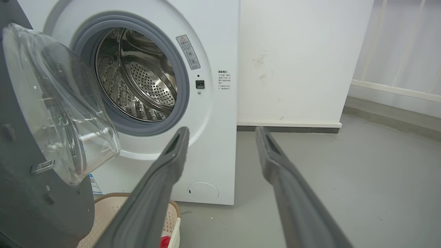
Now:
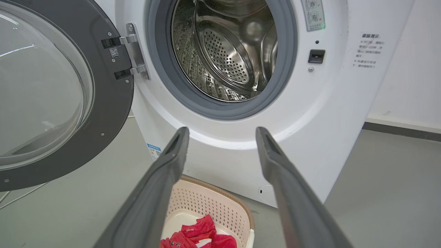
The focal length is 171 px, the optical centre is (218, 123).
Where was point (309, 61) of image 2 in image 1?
[197, 87]
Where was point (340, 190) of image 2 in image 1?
[254, 179]
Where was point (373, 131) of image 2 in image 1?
[277, 133]
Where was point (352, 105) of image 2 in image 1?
[226, 113]
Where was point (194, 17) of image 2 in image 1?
[119, 52]
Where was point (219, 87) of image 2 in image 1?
[149, 111]
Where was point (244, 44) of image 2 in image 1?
[166, 75]
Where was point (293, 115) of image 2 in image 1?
[197, 124]
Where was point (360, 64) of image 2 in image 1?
[222, 87]
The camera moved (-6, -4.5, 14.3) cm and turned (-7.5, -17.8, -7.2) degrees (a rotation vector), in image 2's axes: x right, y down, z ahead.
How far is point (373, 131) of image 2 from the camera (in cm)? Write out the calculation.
Same point in image 1: (277, 133)
Lens distortion: too large to triangulate
Depth ≈ 83.3 cm
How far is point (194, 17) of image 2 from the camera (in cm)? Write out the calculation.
Same point in image 1: (119, 52)
Lens distortion: small
Without the rotation = (119, 52) rotated by (7.5, 17.8, 7.2) degrees = (187, 26)
Disparity in y = 26 - 17 = 9 px, too small to triangulate
Depth ≈ 71.2 cm
